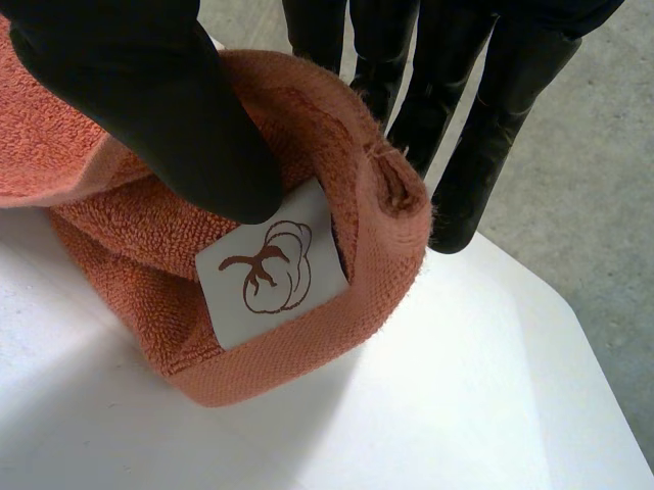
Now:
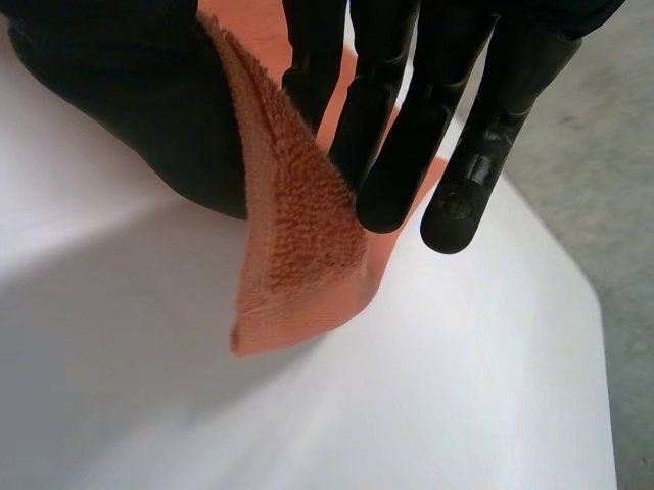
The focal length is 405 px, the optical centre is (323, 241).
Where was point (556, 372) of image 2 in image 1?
[558, 376]
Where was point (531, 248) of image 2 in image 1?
[496, 269]
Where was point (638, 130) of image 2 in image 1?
[549, 146]
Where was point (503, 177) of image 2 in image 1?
hidden
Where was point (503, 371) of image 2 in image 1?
[511, 384]
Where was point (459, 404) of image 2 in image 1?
[482, 425]
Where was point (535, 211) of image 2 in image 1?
[487, 237]
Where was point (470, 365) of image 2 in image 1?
[480, 385]
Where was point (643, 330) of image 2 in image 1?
[617, 323]
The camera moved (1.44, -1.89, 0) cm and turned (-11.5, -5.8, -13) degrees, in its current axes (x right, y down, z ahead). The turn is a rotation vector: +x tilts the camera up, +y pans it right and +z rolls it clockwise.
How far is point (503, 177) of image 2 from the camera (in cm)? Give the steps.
In image 1: hidden, so can't triangulate
Depth by eye ≈ 59.4 cm
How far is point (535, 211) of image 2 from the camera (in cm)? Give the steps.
In image 1: (487, 237)
Lens distortion: small
Without the rotation = (487, 237) rotated by (11.5, 5.8, 13) degrees = (545, 198)
Parallax in y = 198 − 211 = -13 px
Pixels from centre = 198 − 241 = -43 px
Depth = (focal length × move down − pixels from centre × move ahead) ÷ parallax = (405 × (-1.89) − (-43) × 0) ÷ (-13) = (-765.45 − 0) ÷ (-13) = -765.45 ÷ (-13) = 58.9 cm
